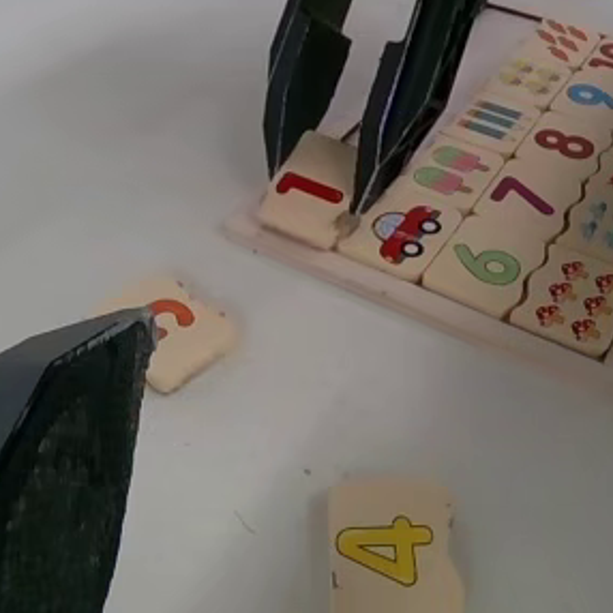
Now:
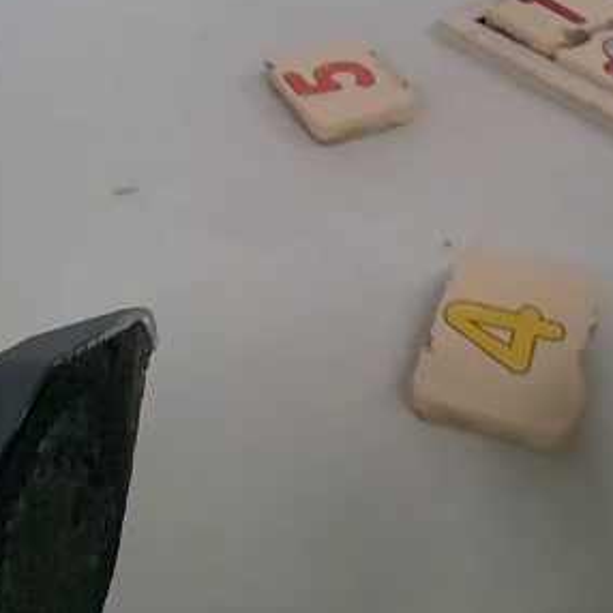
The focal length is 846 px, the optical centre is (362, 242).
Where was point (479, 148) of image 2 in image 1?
[304, 363]
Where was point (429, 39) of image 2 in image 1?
[224, 248]
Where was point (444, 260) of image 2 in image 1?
[311, 488]
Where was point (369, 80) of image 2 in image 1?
[189, 317]
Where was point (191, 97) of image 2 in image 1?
hidden
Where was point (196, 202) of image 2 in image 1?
hidden
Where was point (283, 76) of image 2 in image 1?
hidden
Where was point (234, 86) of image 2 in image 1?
hidden
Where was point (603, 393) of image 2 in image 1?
[470, 581]
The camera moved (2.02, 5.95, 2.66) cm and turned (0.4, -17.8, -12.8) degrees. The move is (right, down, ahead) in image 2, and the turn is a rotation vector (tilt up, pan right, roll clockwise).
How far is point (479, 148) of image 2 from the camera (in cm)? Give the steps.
Match in image 1: (304, 363)
Lens distortion: small
Corrected for the turn = (304, 363) rotated by (-0.4, 17.8, 12.8) degrees = (542, 385)
Shift in y = 385 - 148 = 237 px
Pixels from centre = 385 - 242 = 143 px
Depth = (focal length × move down - pixels from centre × move ahead) / shift = (846 × 5.95 - 143 × 2.66) / 237 = (5033.7 - 380.38) / 237 = 4653.32 / 237 = 19.6 cm
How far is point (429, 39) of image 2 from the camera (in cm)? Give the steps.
Match in image 1: (224, 248)
Lens distortion: small
Corrected for the turn = (224, 248) rotated by (-0.4, 17.8, 12.8) degrees = (488, 253)
Shift in y = 253 - 39 = 214 px
Pixels from centre = 253 - 242 = 11 px
Depth = (focal length × move down - pixels from centre × move ahead) / shift = (846 × 5.95 - 11 × 2.66) / 214 = (5033.7 - 29.26) / 214 = 5004.44 / 214 = 23.4 cm
